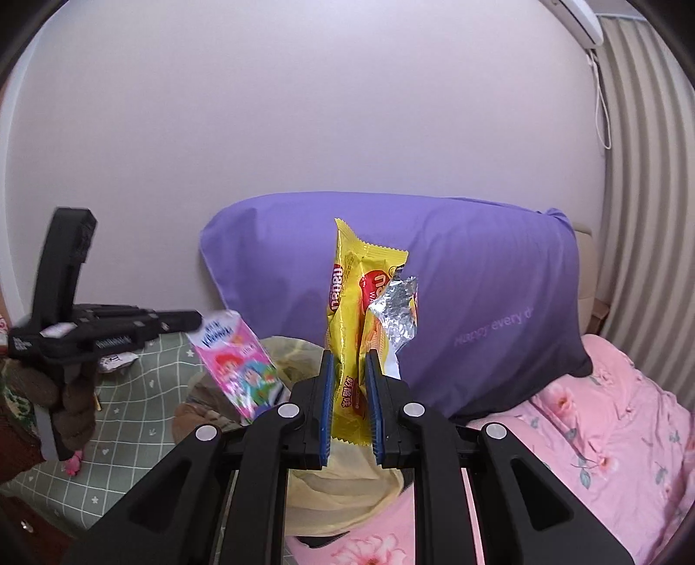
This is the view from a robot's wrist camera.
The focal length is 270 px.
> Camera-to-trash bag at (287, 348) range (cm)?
31.5
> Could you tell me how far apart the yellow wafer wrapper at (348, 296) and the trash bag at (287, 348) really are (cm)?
21.5
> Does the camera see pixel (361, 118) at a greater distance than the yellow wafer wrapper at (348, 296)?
Yes
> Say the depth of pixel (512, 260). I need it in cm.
54.7
